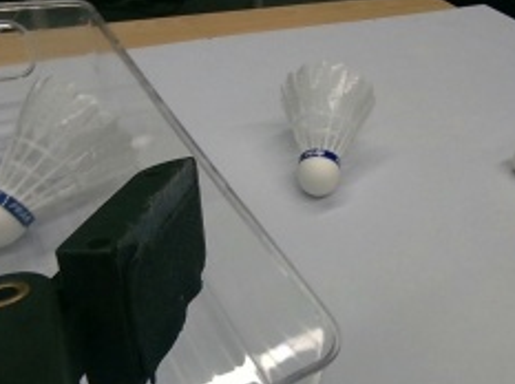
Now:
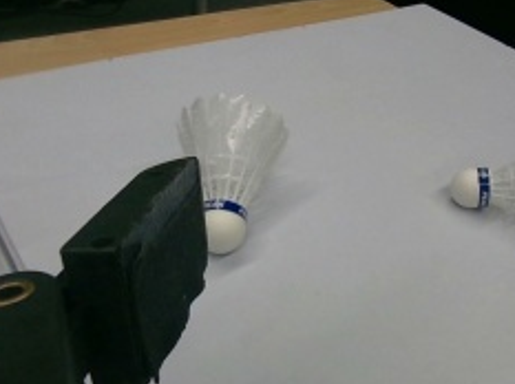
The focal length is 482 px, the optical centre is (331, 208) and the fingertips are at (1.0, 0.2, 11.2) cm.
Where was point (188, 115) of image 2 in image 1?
[294, 79]
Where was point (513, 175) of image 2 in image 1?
out of view
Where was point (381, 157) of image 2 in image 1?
[449, 132]
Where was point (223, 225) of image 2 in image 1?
[323, 170]
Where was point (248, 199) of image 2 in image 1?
[342, 152]
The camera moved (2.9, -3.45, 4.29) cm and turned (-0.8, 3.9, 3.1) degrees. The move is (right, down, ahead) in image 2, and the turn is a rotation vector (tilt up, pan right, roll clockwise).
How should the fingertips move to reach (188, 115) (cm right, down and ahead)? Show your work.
Same point in image 1: (294, 79)
Lens distortion: small
Without the rotation = (294, 79) rotated by (0.8, -3.9, -3.1) degrees = (253, 74)
Shift in x = 253 - 188 = 65 px
Pixels from centre = 253 - 331 = -78 px
Depth = (focal length · move right - pixels from centre · move ahead) / shift = (482 · 2.9 - (-78) · 4.29) / 65 = (1397.8 - (-334.62)) / 65 = 1732.42 / 65 = 26.7 cm
Right of the camera = (x - centre x) · depth / focal length = (188 - 331) · 26.7 / 482 = -7.9 cm
Down from the camera = (y - centre y) · depth / focal length = (115 - 208) · 26.7 / 482 = -5.2 cm
Offset = (right, down, depth) - fingertips = (-7.9, -5.2, 26.7) - (1.0, 0.2, 11.2) = (-8.9, -5.4, 15.5) cm
Would closing now pinch that exact spot? no
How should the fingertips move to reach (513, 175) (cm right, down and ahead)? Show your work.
Same point in image 1: out of view, so can't triangulate
Depth by eye ≈ 29.9 cm
Right of the camera = (x - centre x) · depth / focal length = (513 - 331) · 29.9 / 482 = 11.3 cm
Down from the camera = (y - centre y) · depth / focal length = (175 - 208) · 29.9 / 482 = -2.0 cm
Offset = (right, down, depth) - fingertips = (11.3, -2.0, 29.9) - (1.0, 0.2, 11.2) = (10.3, -2.2, 18.7) cm
Would closing now pinch that exact spot? no
